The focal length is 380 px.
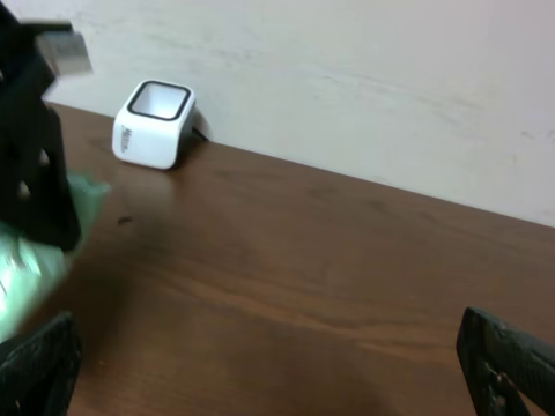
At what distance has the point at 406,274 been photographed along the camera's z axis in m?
0.422

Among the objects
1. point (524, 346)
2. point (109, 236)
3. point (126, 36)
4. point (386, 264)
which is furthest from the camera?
point (126, 36)

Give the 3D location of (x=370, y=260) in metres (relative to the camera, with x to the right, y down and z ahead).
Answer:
(0.105, 0.059, 0.429)

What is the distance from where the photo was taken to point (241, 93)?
574mm

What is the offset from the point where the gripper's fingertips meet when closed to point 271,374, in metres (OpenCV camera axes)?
(-0.001, 0.089, 0.182)

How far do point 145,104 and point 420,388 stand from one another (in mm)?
456

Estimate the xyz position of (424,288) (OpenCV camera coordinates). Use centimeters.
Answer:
(15.7, 8.6, 40.7)

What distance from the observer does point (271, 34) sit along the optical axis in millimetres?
529

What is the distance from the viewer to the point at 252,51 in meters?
0.544

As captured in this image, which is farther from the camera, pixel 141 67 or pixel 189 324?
pixel 141 67

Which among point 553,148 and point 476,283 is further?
point 553,148

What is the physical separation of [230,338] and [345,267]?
16.1 cm

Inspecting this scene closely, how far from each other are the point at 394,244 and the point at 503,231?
21.4 centimetres

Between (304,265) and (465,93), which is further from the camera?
(465,93)

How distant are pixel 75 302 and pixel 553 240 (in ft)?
2.094

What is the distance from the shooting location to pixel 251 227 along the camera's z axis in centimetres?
43.4

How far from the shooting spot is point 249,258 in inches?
15.22

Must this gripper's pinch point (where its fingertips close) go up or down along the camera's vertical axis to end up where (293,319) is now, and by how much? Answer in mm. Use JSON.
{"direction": "down", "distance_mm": 63}

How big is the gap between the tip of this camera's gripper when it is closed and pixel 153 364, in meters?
0.203

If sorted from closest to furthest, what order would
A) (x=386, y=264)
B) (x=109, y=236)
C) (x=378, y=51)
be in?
(x=109, y=236) → (x=386, y=264) → (x=378, y=51)

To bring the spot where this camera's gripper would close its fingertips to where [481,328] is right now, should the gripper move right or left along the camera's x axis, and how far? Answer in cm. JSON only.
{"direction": "right", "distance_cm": 5.1}

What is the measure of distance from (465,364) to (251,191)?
0.425m

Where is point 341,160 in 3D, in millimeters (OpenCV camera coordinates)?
(101, -76, 601)

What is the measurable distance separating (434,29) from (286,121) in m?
0.235

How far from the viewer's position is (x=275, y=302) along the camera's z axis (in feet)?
1.119

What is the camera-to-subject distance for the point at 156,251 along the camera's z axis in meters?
0.364

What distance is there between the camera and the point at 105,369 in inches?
9.88
